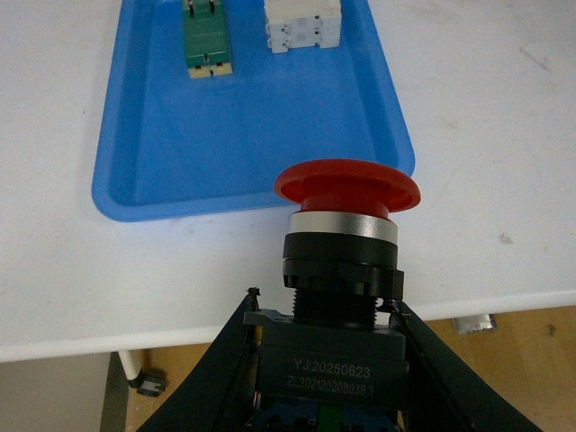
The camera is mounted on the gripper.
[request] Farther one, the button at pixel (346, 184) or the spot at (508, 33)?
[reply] the spot at (508, 33)
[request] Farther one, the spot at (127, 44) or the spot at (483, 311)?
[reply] the spot at (127, 44)
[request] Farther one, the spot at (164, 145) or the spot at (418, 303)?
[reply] the spot at (164, 145)
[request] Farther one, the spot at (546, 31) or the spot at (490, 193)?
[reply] the spot at (546, 31)
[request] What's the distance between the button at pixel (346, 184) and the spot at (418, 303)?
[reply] 21 cm
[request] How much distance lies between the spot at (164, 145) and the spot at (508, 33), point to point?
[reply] 38 cm
